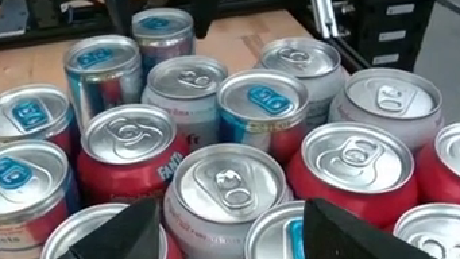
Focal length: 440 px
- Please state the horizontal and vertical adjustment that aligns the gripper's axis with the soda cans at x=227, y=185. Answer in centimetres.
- Right 1.3 cm, down 3.4 cm.
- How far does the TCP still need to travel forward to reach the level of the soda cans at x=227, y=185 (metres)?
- 0.092 m.
